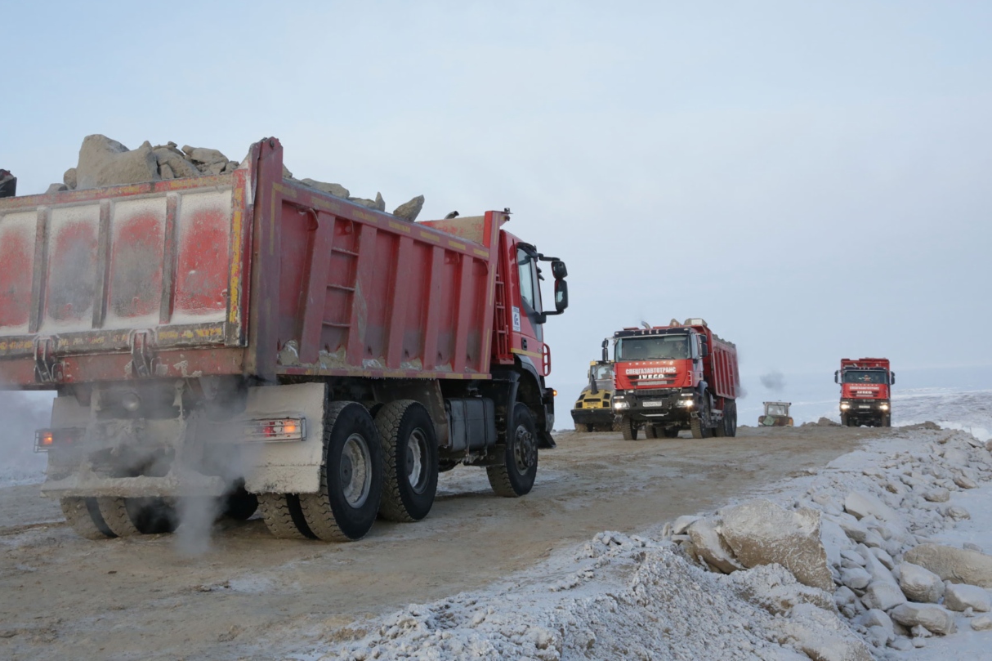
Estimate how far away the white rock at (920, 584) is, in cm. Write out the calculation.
Edges: (898, 582), (942, 582)
Physical span ≈ 31.5 cm
Span in pixels = 942 - 898 = 44 px
Focal length ≈ 940 px
Depth = focal length · physical span / span in pixels = 940 · 31.5 / 44 = 673.0 cm
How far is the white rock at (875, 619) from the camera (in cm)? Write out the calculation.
Edges: (860, 616), (894, 623)
Physical span ≈ 22.7 cm
Span in pixels = √((894 - 860)² + (623 - 616)²) = 35 px
Depth = focal length · physical span / span in pixels = 940 · 22.7 / 35 = 609.7 cm
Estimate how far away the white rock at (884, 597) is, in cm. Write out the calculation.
Edges: (861, 599), (906, 599)
Physical span ≈ 31.2 cm
Span in pixels = 906 - 861 = 45 px
Depth = focal length · physical span / span in pixels = 940 · 31.2 / 45 = 651.7 cm
